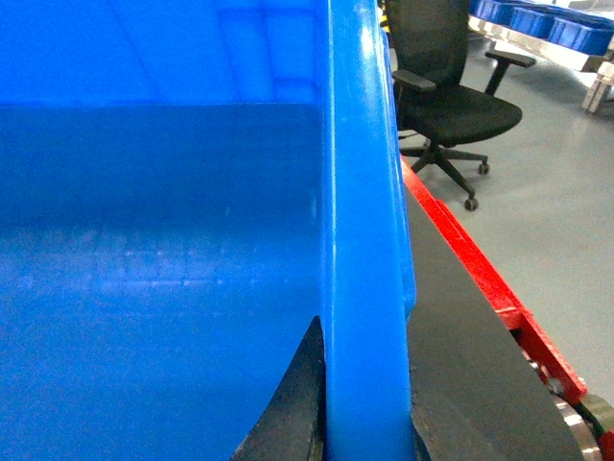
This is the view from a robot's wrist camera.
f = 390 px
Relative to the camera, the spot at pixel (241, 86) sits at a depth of 29.1 centimeters.
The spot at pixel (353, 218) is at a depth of 8.3 centimeters.
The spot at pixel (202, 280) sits 25.1 centimeters from the camera.
